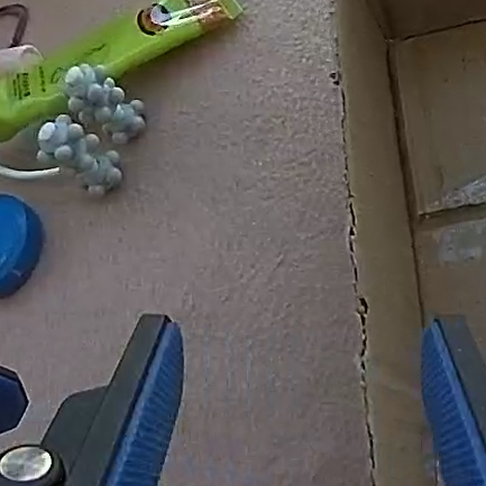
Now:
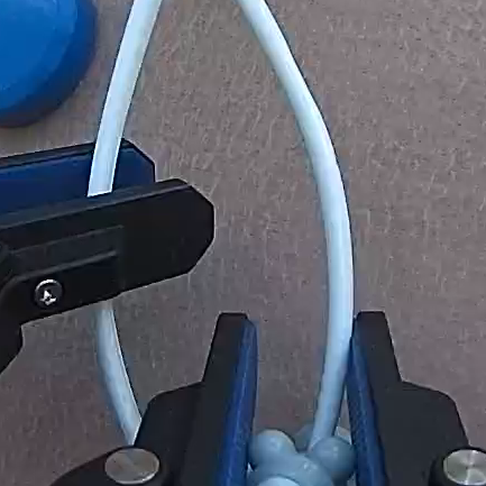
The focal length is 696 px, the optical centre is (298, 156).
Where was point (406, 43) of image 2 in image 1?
[109, 324]
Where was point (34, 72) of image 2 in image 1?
out of view
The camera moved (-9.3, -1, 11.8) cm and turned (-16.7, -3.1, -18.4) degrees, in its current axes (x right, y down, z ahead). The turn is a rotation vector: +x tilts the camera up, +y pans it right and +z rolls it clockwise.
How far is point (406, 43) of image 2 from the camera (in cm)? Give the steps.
Same point in image 1: (109, 324)
Lens distortion: too large to triangulate
Depth ≈ 16.3 cm
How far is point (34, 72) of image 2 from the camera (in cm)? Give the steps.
Same point in image 1: out of view, so can't triangulate
Depth ≈ 17.7 cm
